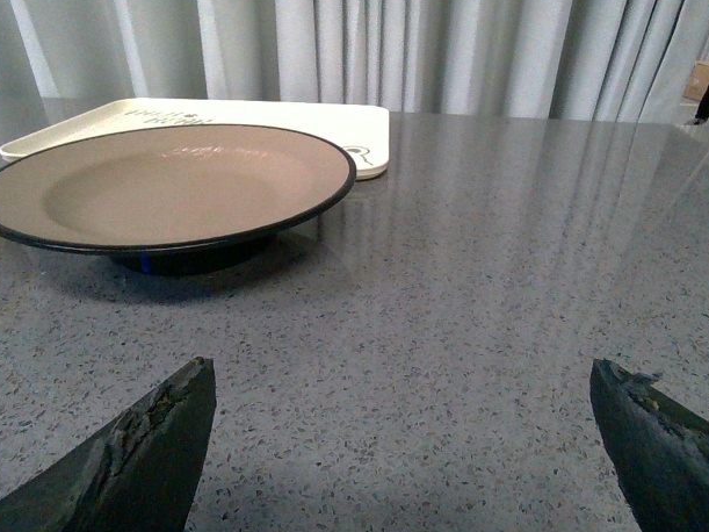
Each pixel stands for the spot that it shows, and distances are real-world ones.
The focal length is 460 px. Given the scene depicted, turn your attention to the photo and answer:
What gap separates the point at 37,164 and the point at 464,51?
545 mm

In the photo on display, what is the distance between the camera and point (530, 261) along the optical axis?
29.9 cm

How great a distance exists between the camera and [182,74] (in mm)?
709

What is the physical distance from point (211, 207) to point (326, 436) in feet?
0.605

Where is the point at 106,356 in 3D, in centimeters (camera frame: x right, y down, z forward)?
(-11.4, 4.1, 21.2)

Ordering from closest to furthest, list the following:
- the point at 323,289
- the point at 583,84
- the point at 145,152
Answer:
the point at 323,289 < the point at 145,152 < the point at 583,84

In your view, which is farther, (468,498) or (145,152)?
(145,152)

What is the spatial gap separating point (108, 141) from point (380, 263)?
0.227m

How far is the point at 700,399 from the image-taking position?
7.74 inches

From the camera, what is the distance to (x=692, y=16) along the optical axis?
58.1 centimetres

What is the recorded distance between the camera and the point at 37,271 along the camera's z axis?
0.901 feet

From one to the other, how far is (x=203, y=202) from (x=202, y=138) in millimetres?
87

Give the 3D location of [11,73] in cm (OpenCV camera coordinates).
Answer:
(-54.8, -30.7, 73.4)

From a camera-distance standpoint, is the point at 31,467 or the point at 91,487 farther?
the point at 31,467

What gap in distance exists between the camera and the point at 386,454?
16.9cm

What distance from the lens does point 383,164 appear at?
432mm

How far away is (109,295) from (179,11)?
22.76 inches

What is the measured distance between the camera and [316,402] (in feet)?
0.622

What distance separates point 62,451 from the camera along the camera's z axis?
167 mm

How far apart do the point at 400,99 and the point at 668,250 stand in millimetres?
451

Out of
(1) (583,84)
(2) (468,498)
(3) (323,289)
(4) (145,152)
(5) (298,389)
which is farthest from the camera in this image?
(1) (583,84)

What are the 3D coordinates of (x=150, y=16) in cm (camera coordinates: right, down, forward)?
(-29.0, -35.4, 65.2)

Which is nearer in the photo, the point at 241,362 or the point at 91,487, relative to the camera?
the point at 91,487
